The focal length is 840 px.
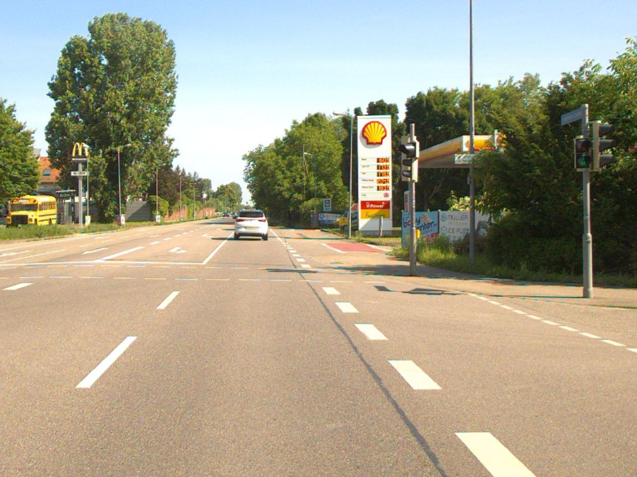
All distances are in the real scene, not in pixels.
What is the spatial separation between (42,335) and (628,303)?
10.1 meters

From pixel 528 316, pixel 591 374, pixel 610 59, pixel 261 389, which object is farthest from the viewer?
pixel 610 59

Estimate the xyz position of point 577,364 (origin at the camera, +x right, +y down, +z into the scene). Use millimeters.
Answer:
(2573, 1197, 8660)

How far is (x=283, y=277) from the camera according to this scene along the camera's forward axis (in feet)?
65.1

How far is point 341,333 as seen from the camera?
35.3 feet

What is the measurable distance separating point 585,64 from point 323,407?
54.5 ft

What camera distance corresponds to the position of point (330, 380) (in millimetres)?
7686

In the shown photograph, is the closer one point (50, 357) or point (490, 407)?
point (490, 407)

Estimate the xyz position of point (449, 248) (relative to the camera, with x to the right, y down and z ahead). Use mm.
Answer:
(4281, 321, 28042)

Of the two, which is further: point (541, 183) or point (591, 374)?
point (541, 183)

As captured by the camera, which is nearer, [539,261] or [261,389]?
[261,389]

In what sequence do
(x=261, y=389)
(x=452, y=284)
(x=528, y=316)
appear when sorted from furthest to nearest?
(x=452, y=284) > (x=528, y=316) > (x=261, y=389)

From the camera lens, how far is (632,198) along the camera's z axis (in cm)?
2250

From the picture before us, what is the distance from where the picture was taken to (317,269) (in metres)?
23.1

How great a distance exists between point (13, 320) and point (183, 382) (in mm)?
4833

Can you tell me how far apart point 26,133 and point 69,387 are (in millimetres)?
53148

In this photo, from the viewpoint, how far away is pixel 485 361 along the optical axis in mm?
8906

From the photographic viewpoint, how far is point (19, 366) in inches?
322

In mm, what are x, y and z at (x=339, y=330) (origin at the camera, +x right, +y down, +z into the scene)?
(268, 1147, 11087)

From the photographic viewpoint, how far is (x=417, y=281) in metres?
19.5

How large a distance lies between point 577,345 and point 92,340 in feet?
18.5

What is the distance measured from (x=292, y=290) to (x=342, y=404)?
9982mm

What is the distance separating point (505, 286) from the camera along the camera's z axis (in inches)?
728
